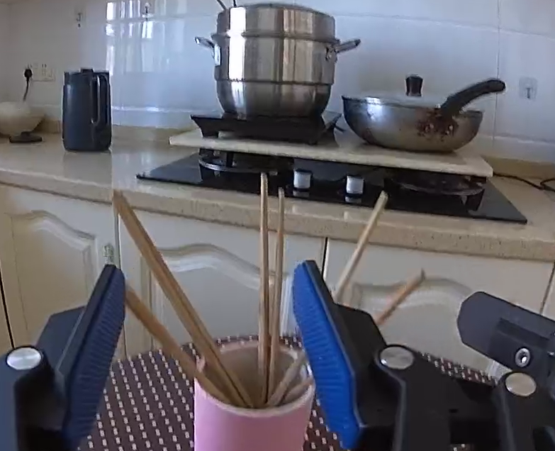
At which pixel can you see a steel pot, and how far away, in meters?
(274, 67), 0.856 meters

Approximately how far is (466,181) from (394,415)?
3.137 ft

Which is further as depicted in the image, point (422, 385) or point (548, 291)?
point (548, 291)

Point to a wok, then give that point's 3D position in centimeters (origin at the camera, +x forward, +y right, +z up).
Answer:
(411,118), at (78.0, 25.7, 19.2)

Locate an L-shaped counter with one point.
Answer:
(61, 178)

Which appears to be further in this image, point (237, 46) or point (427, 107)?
point (237, 46)

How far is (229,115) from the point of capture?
88.8cm

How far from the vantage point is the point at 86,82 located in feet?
3.443

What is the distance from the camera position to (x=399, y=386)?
78 millimetres

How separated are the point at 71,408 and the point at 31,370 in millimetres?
10

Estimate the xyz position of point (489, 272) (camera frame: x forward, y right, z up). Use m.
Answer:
(0.668, 0.355, -0.087)

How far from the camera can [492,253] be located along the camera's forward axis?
65.2 centimetres

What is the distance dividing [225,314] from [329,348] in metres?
0.755

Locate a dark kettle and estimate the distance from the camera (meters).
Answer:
(86, 108), 1.070 meters

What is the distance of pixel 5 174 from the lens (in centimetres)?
87.4

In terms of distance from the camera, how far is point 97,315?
93 mm

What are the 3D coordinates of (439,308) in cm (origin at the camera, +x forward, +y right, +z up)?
(71.0, 28.1, -14.7)

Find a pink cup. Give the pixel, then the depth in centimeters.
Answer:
(249,441), 25.8 centimeters

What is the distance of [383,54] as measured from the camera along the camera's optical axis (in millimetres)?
1139

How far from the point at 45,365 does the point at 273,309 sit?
0.263 m

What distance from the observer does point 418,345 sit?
0.741m

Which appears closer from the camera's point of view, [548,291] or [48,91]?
[548,291]
